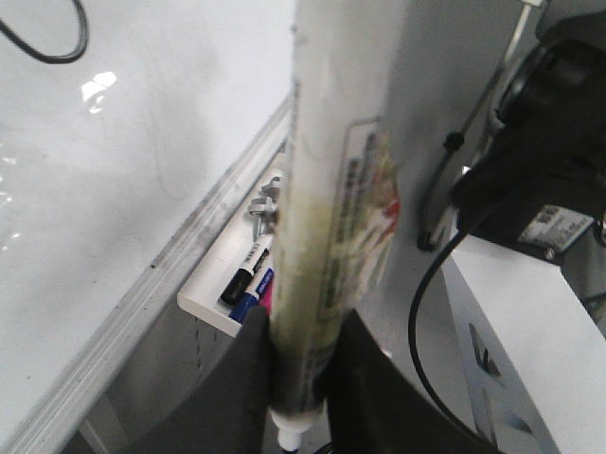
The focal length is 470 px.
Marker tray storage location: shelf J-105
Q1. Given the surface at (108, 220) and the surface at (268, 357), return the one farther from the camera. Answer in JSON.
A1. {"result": "surface at (108, 220)"}

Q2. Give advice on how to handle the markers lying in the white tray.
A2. Pick each one up gently by its barrel and keep its cap on.

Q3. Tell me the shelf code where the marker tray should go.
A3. J-105

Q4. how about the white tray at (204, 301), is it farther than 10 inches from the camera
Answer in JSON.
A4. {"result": true}

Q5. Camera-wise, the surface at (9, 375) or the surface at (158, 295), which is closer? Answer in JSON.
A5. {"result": "surface at (9, 375)"}

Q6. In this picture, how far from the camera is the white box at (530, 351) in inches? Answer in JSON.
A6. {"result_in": 15.8}

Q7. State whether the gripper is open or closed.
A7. The gripper is closed around a pale, blurry object.

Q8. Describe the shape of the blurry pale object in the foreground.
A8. Long and narrow

